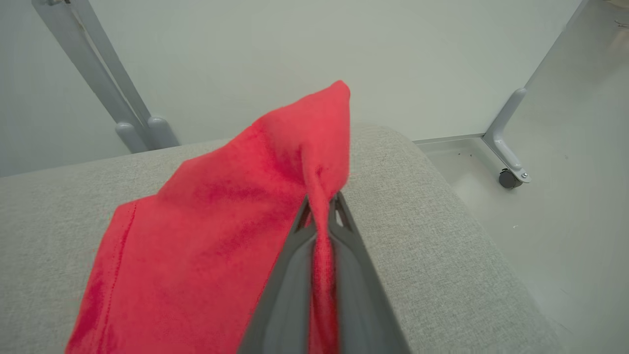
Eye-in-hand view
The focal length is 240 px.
Q1. depth from camera for point (443, 210)
Reply in plain English.
A1. Looking through the camera, point (443, 210) is about 25.7cm away.

Q2. What's the distance from my viewpoint to point (504, 44)? Reply in plain English.
A2. Point (504, 44) is at a depth of 63.6cm.

Q3. how far away is point (386, 231) from the camera in this shot
Reply in plain English.
A3. Point (386, 231) is at a depth of 23.4cm.

Q4. How far off is point (107, 282) from whoever took this picture? Reply in plain English.
A4. Measured from the camera, point (107, 282) is 16.6cm away.

Q5. Which lies at a shorter distance from the camera: point (58, 114) or point (370, 188)? Reply in plain English.
A5. Checking point (58, 114) against point (370, 188), the one with less depth is point (370, 188).

